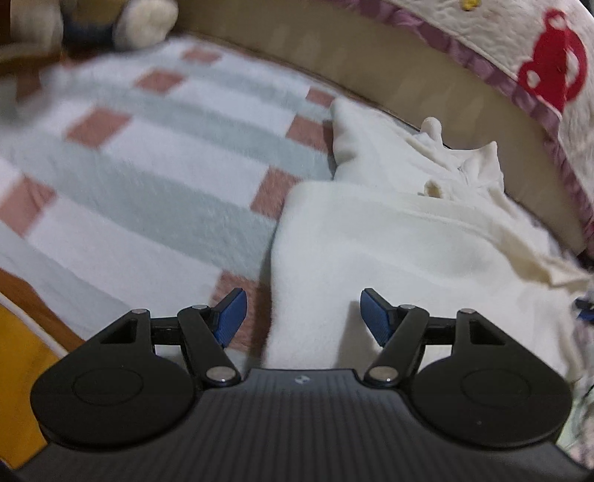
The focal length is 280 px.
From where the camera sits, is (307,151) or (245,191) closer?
(245,191)

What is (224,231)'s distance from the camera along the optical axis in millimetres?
221

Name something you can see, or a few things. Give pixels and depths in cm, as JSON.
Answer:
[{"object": "cream fleece garment", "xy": [401, 237], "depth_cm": 22.0}, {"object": "checked blanket", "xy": [155, 177], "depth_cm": 22.7}]

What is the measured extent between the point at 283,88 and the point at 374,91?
201mm

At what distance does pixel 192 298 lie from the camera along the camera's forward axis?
179 mm

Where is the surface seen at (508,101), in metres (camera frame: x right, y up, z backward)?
(0.436, 0.274, -0.406)

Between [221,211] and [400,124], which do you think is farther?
[400,124]

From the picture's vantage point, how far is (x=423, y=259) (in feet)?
0.721

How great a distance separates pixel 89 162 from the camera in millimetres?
209

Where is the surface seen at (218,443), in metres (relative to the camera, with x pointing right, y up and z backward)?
(-0.015, -0.040, -0.039)

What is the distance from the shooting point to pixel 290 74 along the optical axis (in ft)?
1.518

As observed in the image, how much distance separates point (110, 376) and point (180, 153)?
24.7 cm

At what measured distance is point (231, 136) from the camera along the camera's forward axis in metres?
0.295

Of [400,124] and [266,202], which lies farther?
[400,124]

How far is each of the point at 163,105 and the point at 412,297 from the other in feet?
1.139

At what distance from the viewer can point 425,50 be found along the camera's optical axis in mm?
400

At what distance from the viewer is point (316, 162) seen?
317mm

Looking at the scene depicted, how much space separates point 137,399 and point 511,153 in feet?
2.373
